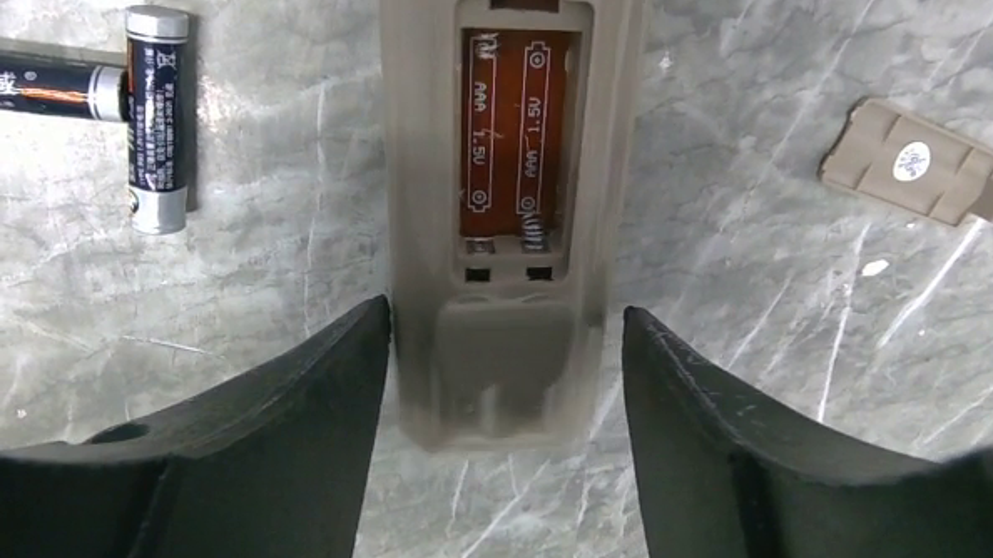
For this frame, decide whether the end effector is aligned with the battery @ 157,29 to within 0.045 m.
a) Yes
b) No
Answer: b) No
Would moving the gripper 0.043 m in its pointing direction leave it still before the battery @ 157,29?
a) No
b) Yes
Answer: a) No
